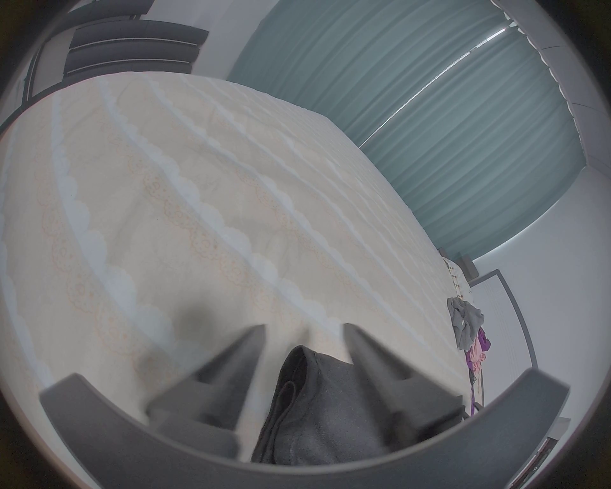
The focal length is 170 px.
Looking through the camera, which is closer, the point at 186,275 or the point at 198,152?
the point at 186,275

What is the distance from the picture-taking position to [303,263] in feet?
0.49

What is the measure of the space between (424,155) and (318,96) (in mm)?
1034

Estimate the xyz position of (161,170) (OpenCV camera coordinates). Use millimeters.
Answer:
(-115, -59, 99)

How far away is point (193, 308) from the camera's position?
79 mm

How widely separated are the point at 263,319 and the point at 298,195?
14.9 cm

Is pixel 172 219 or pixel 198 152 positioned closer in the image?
pixel 172 219

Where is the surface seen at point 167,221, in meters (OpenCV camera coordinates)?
(-0.091, -0.015, 0.089)

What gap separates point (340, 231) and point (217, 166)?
16.8 cm

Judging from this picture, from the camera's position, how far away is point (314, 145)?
0.37m

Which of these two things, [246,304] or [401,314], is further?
[401,314]

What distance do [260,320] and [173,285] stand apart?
5.7cm

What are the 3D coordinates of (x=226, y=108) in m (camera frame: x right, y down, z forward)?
(-0.130, -0.226, 0.209)

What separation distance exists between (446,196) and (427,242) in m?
0.76

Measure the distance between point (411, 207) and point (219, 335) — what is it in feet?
5.61

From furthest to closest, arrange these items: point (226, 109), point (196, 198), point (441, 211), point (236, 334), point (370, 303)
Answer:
point (441, 211) → point (226, 109) → point (370, 303) → point (196, 198) → point (236, 334)

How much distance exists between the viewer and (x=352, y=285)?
7.11 inches

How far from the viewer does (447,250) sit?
1427 millimetres

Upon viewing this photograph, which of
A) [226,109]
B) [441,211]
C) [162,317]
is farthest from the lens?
[441,211]

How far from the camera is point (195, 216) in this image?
105mm

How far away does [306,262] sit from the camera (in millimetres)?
153

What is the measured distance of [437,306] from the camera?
0.40m

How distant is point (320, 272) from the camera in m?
0.16
